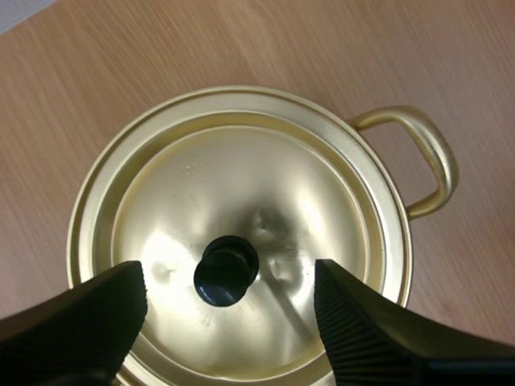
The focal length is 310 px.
Edge to edge, how wide is the round black knob?
0.023m wide.
From the camera, how far is the round black knob?
It's roughly 0.125m from the lens.
From the matching pot near (442, 161), how far is the round black knob near (227, 271)?
My estimate is 0.098m.
